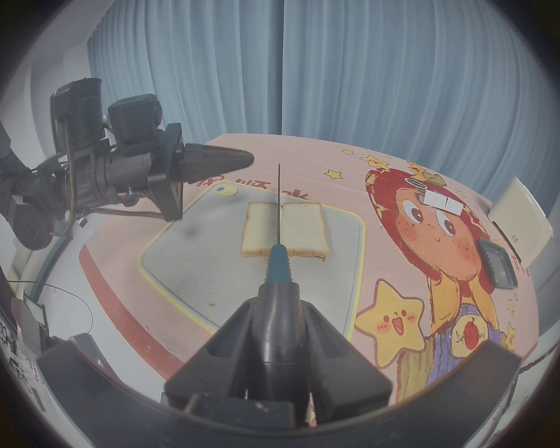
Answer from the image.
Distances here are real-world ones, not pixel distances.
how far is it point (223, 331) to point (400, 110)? approx. 42.7 in
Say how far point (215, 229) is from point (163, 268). approx. 3.2 in
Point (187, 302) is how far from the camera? approx. 4.9 in
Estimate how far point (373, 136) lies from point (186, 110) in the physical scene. approx. 55.5 in
